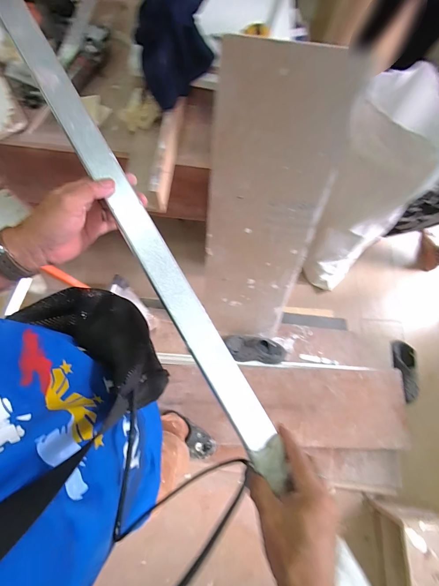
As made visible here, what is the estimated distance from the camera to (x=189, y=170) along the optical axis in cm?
81.3

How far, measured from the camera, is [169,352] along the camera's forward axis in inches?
53.55

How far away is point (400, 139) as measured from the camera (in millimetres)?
859

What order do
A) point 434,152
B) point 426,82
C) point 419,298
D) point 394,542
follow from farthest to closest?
point 419,298 → point 394,542 → point 426,82 → point 434,152

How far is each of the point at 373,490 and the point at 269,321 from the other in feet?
2.621

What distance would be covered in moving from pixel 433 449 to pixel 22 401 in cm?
207.8

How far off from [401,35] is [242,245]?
129.4cm

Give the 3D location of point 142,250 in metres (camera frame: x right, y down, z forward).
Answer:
(-0.086, -0.047, 0.332)

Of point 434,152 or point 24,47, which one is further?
point 434,152

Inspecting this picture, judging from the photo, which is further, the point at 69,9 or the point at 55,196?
the point at 69,9

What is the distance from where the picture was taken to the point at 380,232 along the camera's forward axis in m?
1.225

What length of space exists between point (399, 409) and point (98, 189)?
1.439m

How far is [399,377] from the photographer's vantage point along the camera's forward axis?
128.9 cm

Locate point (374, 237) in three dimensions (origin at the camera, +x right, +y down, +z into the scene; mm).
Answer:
(659, -235, 1257)

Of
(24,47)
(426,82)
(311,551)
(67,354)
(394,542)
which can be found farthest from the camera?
(394,542)

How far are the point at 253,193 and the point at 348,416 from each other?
98.9 centimetres

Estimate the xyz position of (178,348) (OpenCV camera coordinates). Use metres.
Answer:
(-0.191, 0.256, 1.371)

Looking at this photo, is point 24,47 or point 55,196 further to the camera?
point 24,47

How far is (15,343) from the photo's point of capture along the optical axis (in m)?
0.234

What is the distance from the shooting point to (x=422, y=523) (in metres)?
1.018

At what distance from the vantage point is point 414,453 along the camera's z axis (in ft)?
5.160

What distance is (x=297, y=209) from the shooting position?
87.1 centimetres

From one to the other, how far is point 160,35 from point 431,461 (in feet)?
6.929
